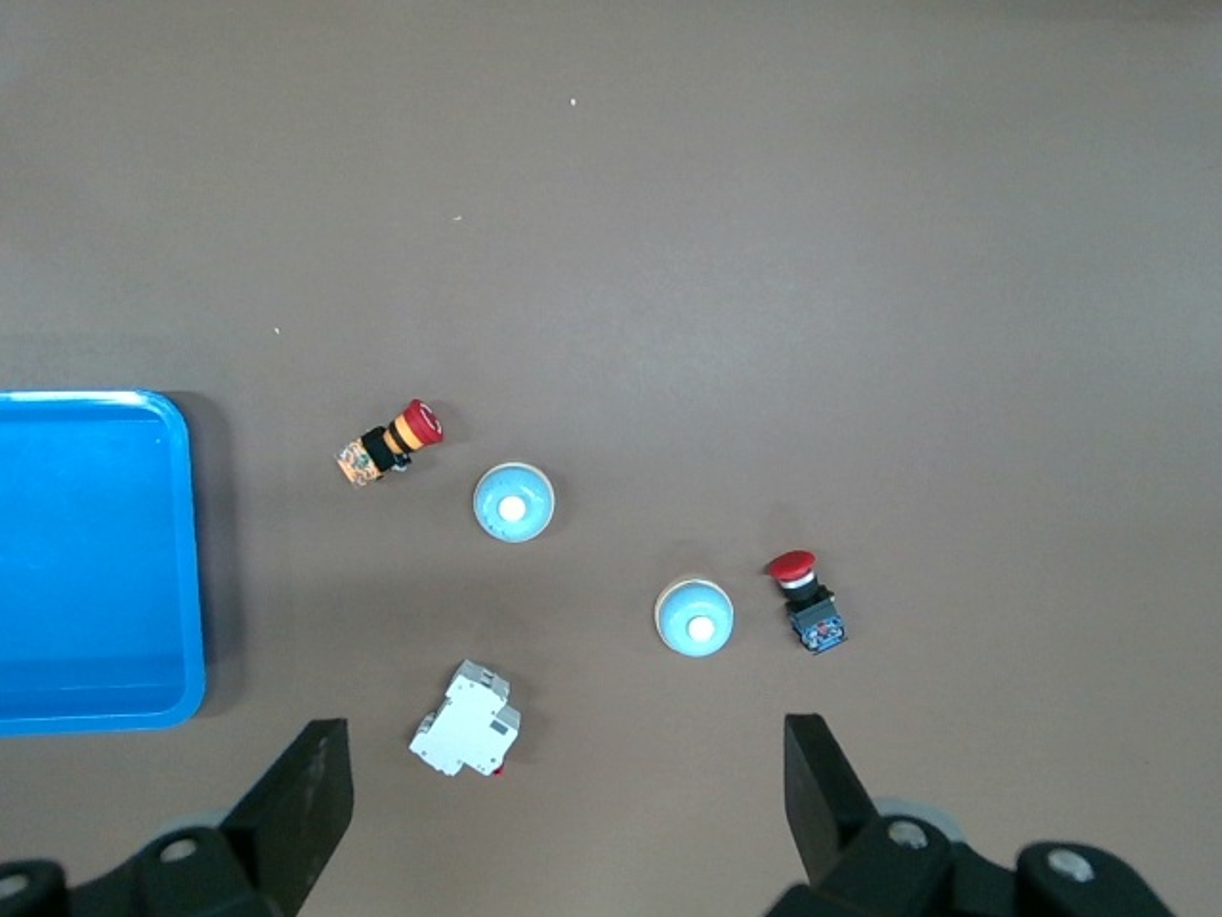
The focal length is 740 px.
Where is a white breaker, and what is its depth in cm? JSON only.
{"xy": [472, 726], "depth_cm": 57.6}
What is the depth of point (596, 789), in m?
0.624
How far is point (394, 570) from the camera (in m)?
0.599
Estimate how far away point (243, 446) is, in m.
0.584
